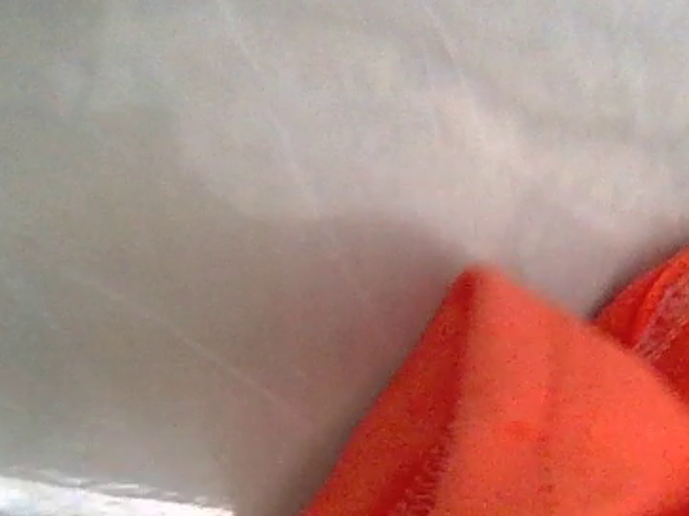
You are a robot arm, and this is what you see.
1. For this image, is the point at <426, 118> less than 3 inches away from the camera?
nope
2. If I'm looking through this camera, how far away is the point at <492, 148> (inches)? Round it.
It's about 4 inches away.
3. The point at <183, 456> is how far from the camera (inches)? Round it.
It's about 4 inches away.
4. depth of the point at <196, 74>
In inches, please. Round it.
The point at <196, 74> sits about 4 inches away.
